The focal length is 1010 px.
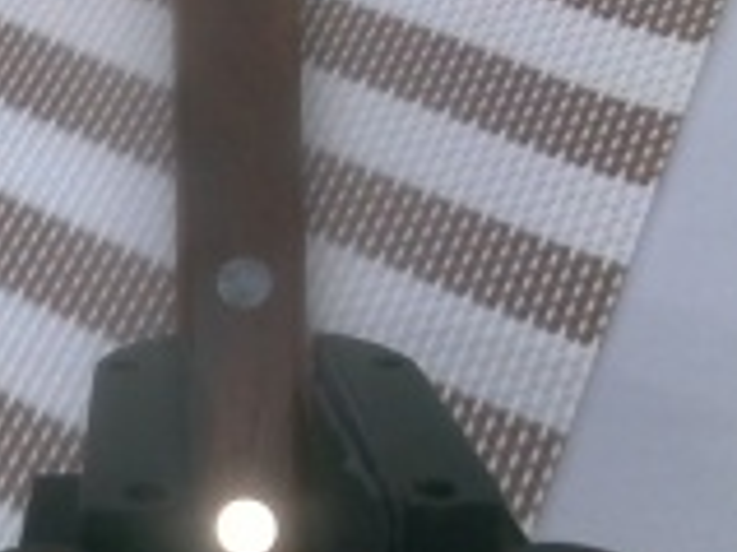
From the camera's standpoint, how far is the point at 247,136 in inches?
3.91

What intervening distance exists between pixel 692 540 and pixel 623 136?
50 millimetres

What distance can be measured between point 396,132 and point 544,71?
0.83 inches

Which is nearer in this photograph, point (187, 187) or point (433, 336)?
point (187, 187)

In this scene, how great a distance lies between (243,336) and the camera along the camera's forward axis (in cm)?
9.1

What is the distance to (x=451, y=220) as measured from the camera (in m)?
0.127

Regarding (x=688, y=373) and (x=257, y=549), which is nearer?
(x=257, y=549)

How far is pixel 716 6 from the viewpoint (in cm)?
14.4

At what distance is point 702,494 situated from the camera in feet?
0.387

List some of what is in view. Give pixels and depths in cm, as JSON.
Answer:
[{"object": "wooden-handled utensil", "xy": [238, 243], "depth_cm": 9.5}]

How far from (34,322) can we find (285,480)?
45 mm

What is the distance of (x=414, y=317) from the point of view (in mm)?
122

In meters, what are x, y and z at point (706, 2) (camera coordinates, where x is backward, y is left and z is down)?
(-0.144, -0.042, -0.035)

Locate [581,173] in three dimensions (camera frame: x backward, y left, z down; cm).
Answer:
(-13.2, -2.5, -1.2)

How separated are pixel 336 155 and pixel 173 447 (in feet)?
0.203

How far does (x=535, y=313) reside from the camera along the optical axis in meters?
0.124

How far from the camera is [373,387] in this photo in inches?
3.37
